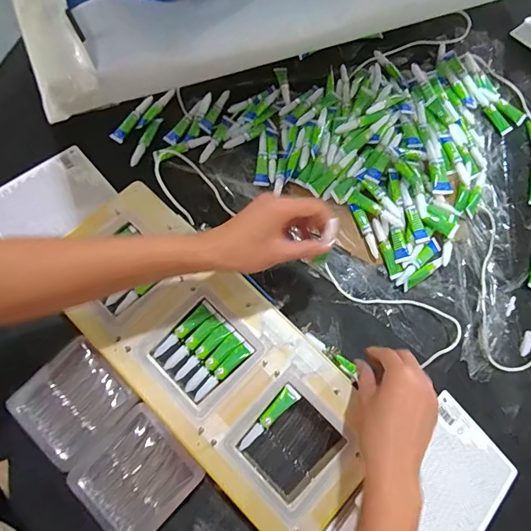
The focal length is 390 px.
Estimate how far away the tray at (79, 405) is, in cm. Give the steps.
Edges: (31, 440), (110, 367)
Real span ≈ 11.8 cm
Span in the image = √((110 - 31)² + (440 - 367)²) = 108 px
Depth = focal length × real span / span in the image = 390 × 11.8 / 108 = 42.6 cm
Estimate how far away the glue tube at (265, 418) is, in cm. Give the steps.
Edges: (238, 445), (297, 391)
Real span ≈ 8.6 cm
Span in the image = √((297 - 238)² + (445 - 391)²) = 80 px
Depth = focal length × real span / span in the image = 390 × 8.6 / 80 = 41.9 cm
